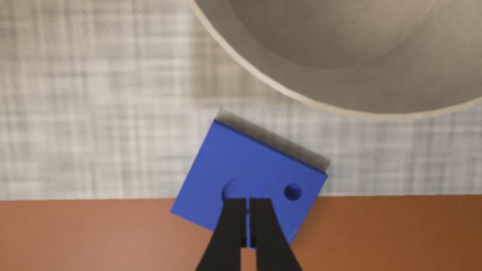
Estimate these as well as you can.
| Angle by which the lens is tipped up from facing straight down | 10 degrees |
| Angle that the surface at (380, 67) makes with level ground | 73 degrees |
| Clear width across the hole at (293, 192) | 1 cm |
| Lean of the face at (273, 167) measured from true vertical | 90 degrees |
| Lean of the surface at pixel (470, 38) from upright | 11 degrees |
